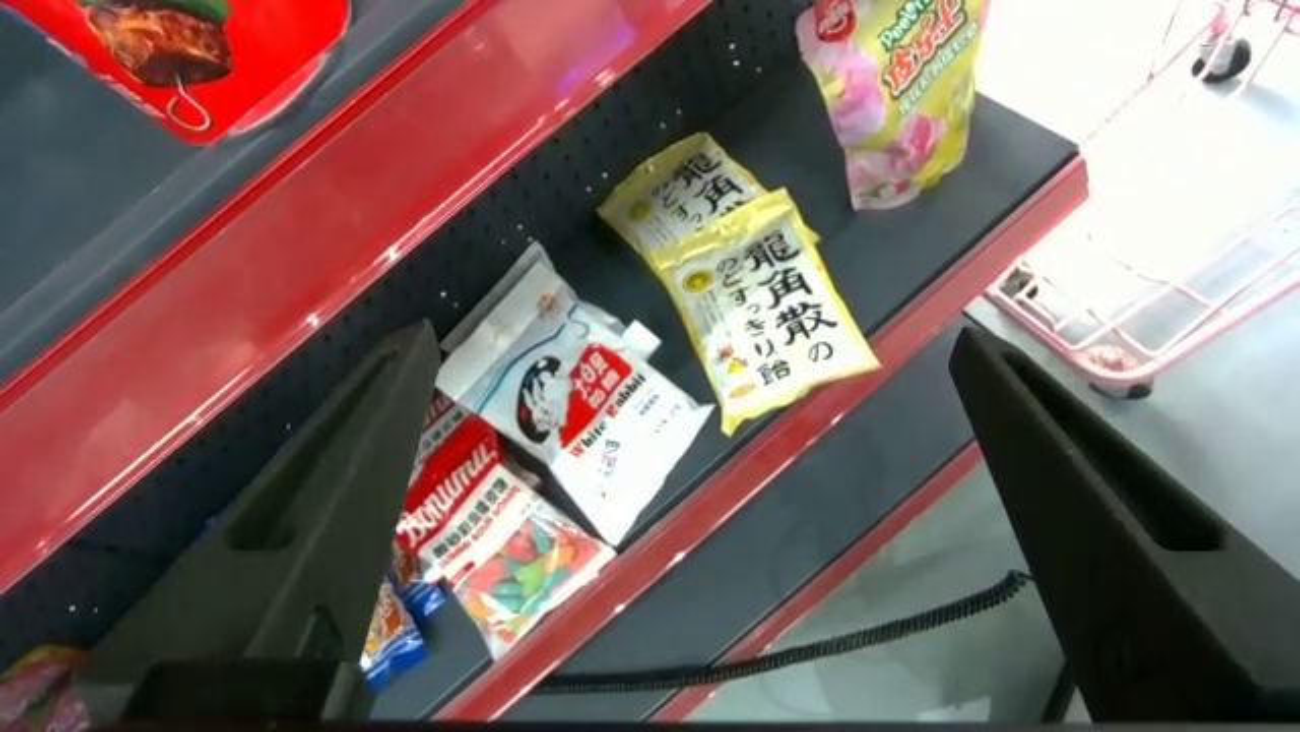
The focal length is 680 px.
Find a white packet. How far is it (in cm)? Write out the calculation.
Location: (543, 373)
Opposite edges: (482, 319), (663, 478)
Span in the image = √((663 − 482)² + (478 − 319)²) = 241 px
Actual span ≈ 21.1 cm
Distance from the camera = focal length × actual span ÷ span in the image = 680 × 21.1 ÷ 241 = 59.5 cm
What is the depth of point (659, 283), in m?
0.621
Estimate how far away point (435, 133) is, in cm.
19.0
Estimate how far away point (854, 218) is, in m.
0.593
